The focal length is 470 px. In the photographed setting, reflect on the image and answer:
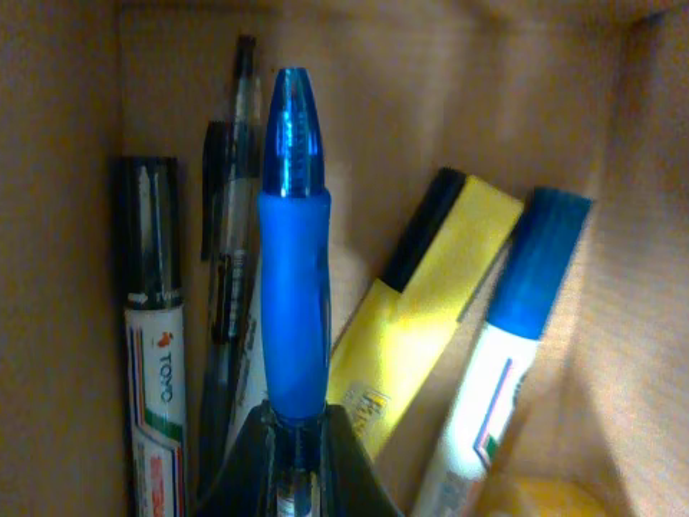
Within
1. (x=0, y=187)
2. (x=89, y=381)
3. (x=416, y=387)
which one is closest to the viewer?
(x=0, y=187)

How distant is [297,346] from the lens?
0.249 feet

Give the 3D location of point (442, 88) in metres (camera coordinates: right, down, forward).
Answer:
(0.025, -0.044, 0.124)

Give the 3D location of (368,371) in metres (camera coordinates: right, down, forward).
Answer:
(0.006, 0.029, 0.123)

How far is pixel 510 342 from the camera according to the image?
128 mm

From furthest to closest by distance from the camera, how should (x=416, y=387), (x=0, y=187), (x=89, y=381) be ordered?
(x=416, y=387) > (x=89, y=381) > (x=0, y=187)

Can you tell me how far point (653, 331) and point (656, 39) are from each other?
6.9cm

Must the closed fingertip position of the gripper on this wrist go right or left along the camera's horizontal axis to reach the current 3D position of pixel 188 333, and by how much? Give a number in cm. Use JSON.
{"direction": "left", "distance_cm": 3.5}

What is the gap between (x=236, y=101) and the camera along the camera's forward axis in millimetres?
115

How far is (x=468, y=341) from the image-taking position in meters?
0.137

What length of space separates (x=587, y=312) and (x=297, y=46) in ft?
0.352

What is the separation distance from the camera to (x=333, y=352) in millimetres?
128

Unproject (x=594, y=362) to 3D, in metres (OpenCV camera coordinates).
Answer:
(0.068, 0.029, 0.134)

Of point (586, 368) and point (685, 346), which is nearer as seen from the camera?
point (685, 346)

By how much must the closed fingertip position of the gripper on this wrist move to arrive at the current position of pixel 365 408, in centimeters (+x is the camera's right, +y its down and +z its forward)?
(1.4, 0.5, 3.0)

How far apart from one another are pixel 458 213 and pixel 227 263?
0.061 meters

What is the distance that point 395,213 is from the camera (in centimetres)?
12.9

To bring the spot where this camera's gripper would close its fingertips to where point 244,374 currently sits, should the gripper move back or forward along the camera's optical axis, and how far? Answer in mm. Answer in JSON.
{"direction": "forward", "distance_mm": 32}

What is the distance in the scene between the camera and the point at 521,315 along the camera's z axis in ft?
0.415

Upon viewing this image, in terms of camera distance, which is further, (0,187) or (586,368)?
(586,368)

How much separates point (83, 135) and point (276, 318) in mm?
62

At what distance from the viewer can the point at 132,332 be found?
0.117 metres

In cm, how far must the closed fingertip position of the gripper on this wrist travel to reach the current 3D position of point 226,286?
4.6

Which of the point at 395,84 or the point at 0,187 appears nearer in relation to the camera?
the point at 0,187

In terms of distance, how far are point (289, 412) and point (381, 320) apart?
0.047 meters

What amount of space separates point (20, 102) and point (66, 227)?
0.087ft

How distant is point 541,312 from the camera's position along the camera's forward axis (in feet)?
0.414
